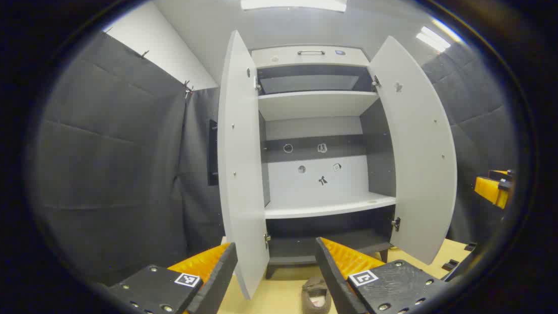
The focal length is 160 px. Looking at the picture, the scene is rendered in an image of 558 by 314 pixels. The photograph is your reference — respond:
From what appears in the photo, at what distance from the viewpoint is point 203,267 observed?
0.085 meters

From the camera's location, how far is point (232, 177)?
0.891 feet

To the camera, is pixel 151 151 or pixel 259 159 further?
pixel 151 151

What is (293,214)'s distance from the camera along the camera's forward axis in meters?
0.451

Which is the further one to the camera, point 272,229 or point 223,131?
point 272,229

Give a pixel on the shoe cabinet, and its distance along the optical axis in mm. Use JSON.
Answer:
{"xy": [323, 144], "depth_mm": 769}

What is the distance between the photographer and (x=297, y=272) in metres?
0.456

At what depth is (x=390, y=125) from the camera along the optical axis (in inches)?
18.51

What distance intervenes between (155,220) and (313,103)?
1133 mm

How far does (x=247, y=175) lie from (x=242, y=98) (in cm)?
21.7

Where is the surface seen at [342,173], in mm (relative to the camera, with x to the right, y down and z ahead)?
(310, 87, 742)

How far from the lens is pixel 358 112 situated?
0.707 metres

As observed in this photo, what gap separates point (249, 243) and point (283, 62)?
735 millimetres

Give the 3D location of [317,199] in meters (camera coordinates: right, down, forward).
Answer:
(0.186, 0.228, 0.731)

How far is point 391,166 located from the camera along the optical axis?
1.621ft

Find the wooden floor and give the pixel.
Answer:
[275,306]

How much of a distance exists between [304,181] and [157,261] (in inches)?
41.87

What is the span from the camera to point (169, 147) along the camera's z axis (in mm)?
971

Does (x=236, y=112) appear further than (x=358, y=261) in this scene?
Yes
